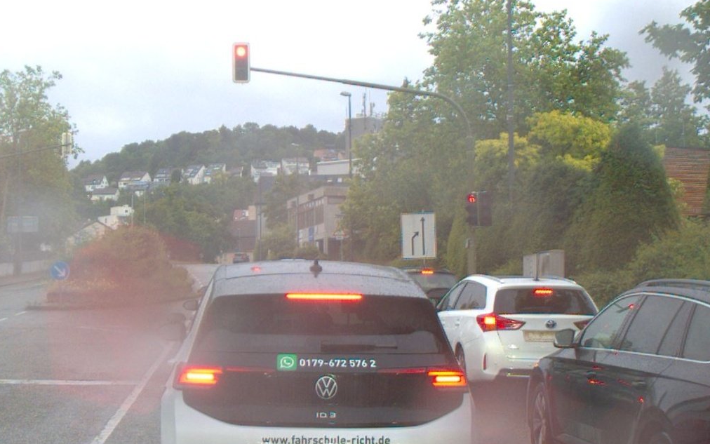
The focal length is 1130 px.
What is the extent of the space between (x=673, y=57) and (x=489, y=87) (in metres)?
39.7

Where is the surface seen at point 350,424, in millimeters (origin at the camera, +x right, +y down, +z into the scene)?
(-24, 980, 5722)

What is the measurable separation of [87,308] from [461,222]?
1198 centimetres

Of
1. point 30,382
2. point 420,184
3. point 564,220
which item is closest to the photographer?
point 30,382

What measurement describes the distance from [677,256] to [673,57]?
627 cm

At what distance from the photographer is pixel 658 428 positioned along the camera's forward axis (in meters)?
6.92

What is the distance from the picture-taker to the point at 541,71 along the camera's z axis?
54946mm

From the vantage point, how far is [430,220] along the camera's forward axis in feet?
136

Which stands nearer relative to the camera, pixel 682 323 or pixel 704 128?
pixel 682 323

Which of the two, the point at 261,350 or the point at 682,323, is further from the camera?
the point at 682,323

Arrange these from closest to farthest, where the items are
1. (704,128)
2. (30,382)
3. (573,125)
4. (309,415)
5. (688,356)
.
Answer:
(309,415)
(688,356)
(30,382)
(573,125)
(704,128)

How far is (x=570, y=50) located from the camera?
192 feet

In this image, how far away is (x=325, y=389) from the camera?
5.71 meters

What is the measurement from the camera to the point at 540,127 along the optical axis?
51763 mm

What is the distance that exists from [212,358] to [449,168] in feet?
131

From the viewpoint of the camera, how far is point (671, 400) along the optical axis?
603 centimetres

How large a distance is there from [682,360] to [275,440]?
2.13 metres

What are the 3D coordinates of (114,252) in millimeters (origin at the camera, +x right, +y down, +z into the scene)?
(-7913, 960, 36879)

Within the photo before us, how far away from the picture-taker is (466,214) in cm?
3583

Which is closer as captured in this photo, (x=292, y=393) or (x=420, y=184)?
(x=292, y=393)

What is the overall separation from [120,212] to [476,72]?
76.2 ft

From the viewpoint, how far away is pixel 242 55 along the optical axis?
29269 mm

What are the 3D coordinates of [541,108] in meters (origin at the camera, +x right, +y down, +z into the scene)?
(8.67, -5.03, 53.94)
